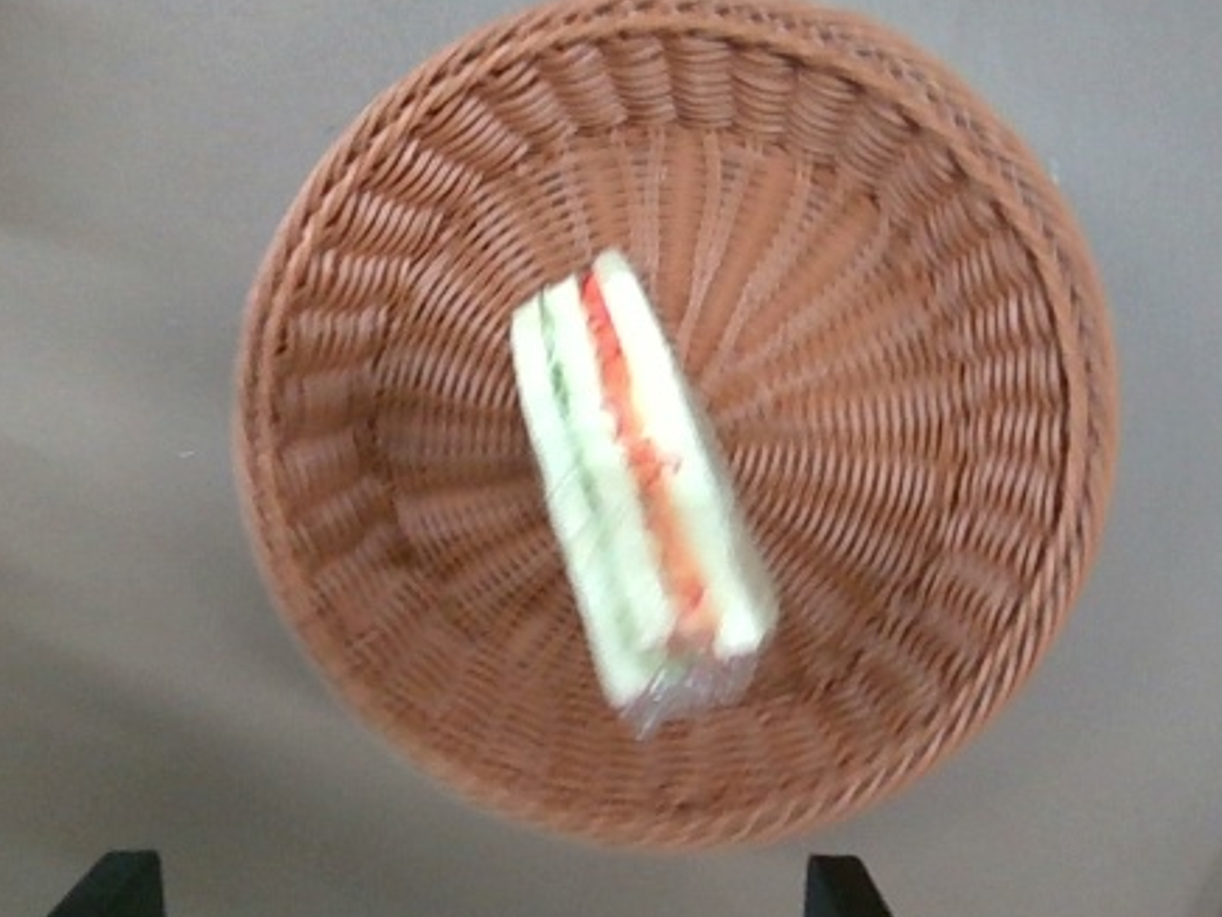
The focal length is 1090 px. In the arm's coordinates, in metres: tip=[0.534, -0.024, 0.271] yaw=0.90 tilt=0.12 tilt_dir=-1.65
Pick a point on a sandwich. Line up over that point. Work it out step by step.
Sandwich: pixel (634, 492)
Going straight down, the gripper lands at: (584, 574)
Offset right in the picture ≈ 0.013 m
Offset up in the picture ≈ 0.022 m
Picture right, in the arm's axes = (cos(yaw), sin(yaw)) = (cos(0.90), sin(0.90)) = (0.622, 0.783)
Picture up, in the arm's axes = (-sin(yaw), cos(yaw)) = (-0.783, 0.622)
Move = offset right × picture right + offset up × picture up = 0.013 × (0.622, 0.783) + 0.022 × (-0.783, 0.622) = (-0.009, 0.024) m
New position = tip + move = (0.534, -0.024) + (-0.009, 0.024) = (0.525, 0.000) m
Distance to move = √((-0.009)² + 0.024²) = 0.026 m
Lined up already (within 0.02 m)? 0.026 ≥ 0.02, so no
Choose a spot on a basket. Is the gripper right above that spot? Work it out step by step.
Basket: pixel (903, 228)
Going straight down, the gripper lands at: (584, 574)
Offset right in the picture ≈ 0.103 m
Offset up in the picture ≈ 0.100 m
Picture right, in the arm's axes = (cos(yaw), sin(yaw)) = (cos(0.90), sin(0.90)) = (0.622, 0.783)
Picture up, in the arm's axes = (-sin(yaw), cos(yaw)) = (-0.783, 0.622)
Move = offset right × picture right + offset up × picture up = 0.103 × (0.622, 0.783) + 0.100 × (-0.783, 0.622) = (-0.014, 0.143) m
New position = tip + move = (0.534, -0.024) + (-0.014, 0.143) = (0.520, 0.119) m
Distance to move = √((-0.014)² + 0.143²) = 0.144 m
Lined up (within 0.02 m)? 0.144 ≥ 0.02, so no
